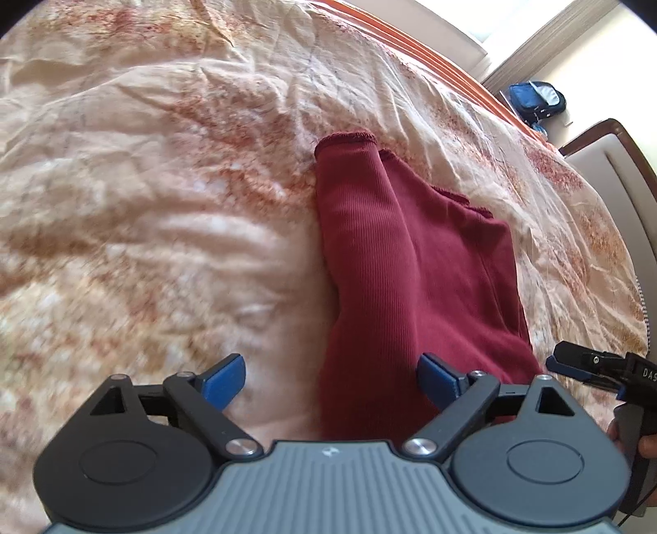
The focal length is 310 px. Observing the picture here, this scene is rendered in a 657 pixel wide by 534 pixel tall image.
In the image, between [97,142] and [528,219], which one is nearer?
[97,142]

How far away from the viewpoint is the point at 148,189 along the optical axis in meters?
0.161

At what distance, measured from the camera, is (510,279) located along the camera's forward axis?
24.9 cm

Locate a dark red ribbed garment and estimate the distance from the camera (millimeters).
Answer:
(411, 262), 192 millimeters

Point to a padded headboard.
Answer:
(616,173)

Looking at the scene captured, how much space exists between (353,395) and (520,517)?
0.406 feet

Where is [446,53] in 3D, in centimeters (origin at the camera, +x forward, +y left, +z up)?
(189.9, -97.9, 198.7)

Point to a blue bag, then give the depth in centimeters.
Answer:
(538,100), 153.1 centimeters

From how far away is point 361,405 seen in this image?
153 millimetres

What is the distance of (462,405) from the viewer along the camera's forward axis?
0.245 feet

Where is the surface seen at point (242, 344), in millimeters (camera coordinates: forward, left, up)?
(166, 51, -33)

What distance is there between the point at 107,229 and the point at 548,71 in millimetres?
3045

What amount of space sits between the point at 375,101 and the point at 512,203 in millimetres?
247

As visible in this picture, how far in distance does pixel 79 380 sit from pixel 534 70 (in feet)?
10.198

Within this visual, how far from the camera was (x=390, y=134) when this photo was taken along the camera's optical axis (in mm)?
293

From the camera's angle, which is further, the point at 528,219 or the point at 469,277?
the point at 528,219

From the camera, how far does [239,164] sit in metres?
0.202

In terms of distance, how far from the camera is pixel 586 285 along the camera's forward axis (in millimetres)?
545

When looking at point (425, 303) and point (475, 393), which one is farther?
point (425, 303)

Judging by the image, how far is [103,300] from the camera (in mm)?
132
